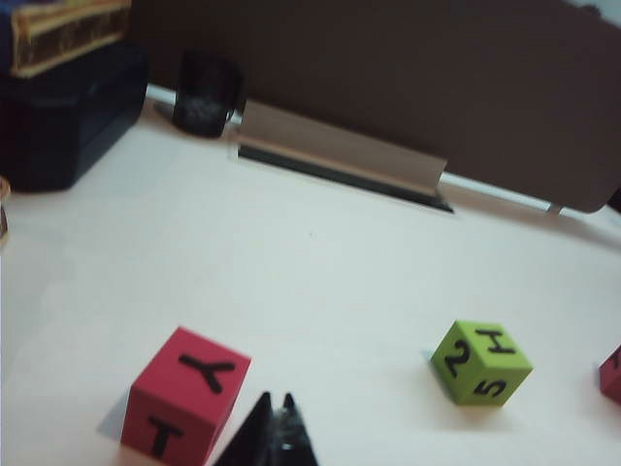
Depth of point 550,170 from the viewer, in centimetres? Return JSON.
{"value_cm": 86.2}
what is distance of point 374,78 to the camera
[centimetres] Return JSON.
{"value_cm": 71.7}
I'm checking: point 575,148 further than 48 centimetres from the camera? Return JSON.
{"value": true}
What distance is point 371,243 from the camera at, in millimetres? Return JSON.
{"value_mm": 558}
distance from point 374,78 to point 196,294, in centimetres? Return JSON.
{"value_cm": 49.8}
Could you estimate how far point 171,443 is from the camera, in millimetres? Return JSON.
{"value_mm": 243}
